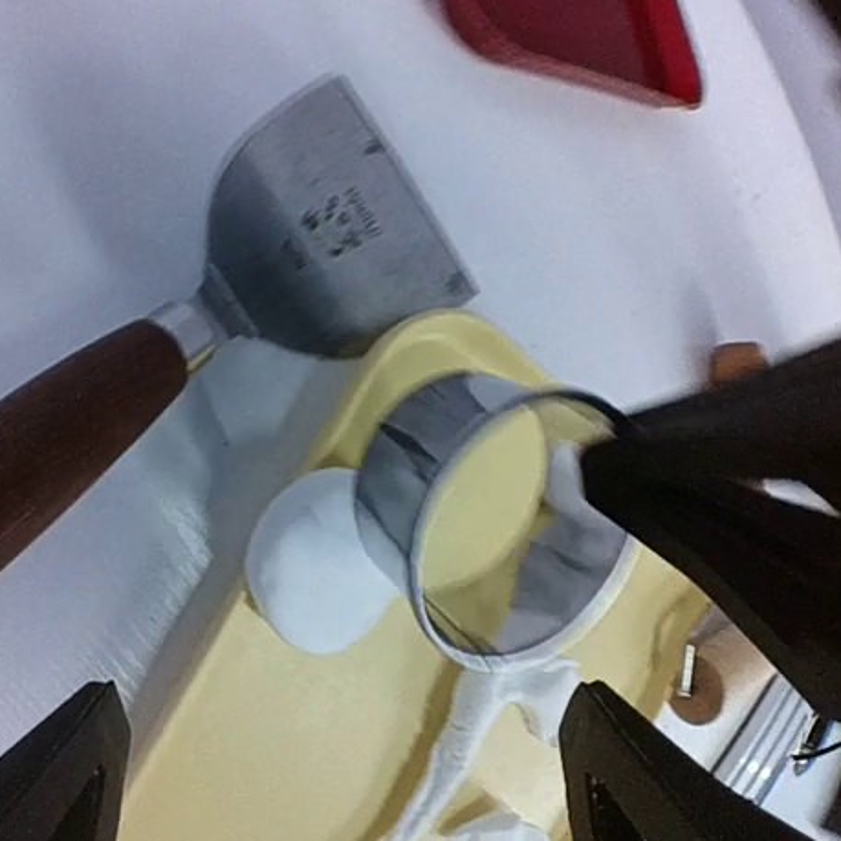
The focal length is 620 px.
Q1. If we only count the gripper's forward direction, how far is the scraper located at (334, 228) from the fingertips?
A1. roughly 136 mm

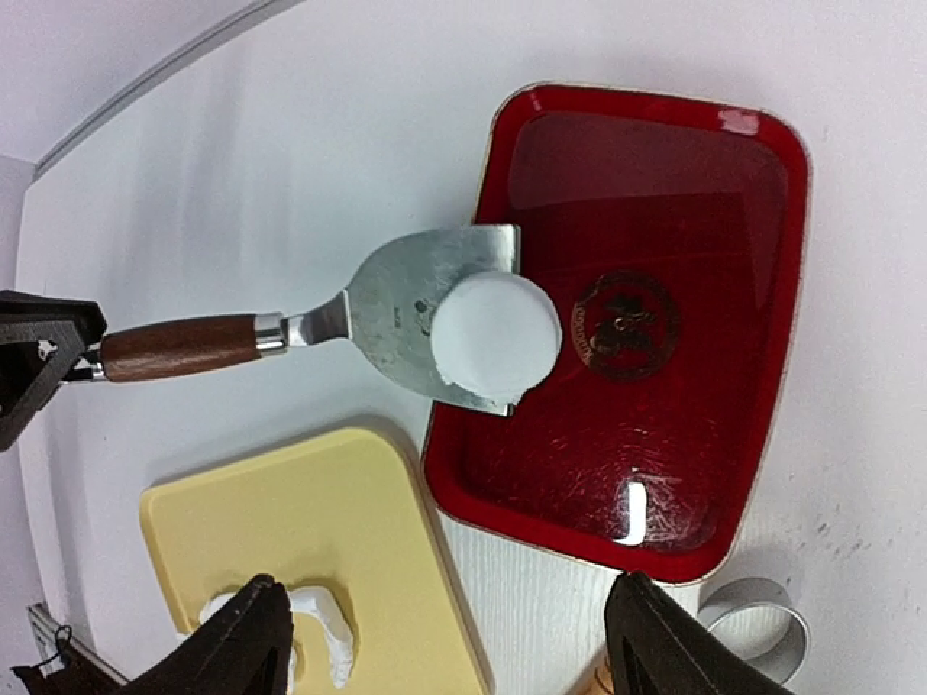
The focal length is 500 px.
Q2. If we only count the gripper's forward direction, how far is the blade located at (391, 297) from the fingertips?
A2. roughly 134 mm

